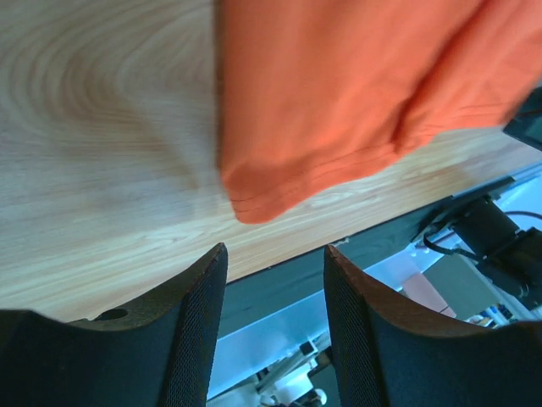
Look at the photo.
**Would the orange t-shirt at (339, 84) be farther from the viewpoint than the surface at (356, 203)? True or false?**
False

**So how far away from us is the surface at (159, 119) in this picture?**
10.5 centimeters

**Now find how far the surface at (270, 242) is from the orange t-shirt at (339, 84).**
12.7 centimeters

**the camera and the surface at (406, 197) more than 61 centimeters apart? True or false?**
False

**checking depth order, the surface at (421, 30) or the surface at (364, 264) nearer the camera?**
The surface at (421, 30)

